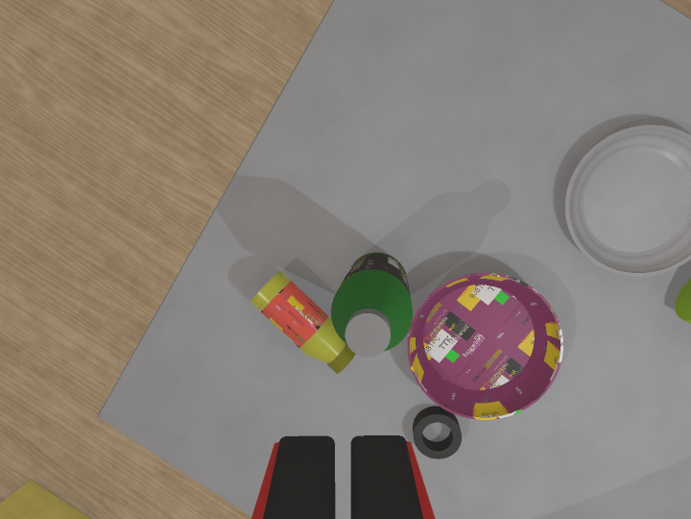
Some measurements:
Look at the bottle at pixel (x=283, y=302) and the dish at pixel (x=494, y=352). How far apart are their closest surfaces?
0.054m

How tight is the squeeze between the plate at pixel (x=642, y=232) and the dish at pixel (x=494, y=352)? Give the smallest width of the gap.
0.059m

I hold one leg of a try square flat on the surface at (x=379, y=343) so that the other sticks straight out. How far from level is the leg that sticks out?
90°

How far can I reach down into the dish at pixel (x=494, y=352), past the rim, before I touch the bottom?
0.031m

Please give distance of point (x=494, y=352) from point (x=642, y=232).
0.185m

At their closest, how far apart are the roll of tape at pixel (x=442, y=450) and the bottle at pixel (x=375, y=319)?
0.116m

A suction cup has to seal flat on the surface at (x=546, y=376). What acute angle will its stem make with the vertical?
71°

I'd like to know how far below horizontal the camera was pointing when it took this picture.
80°

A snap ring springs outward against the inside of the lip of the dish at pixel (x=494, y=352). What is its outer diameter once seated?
0.143m

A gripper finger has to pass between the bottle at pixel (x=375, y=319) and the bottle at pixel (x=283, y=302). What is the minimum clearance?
0.026m

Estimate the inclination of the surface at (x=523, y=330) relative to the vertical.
90°

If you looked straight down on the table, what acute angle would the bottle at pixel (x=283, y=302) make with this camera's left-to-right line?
43°

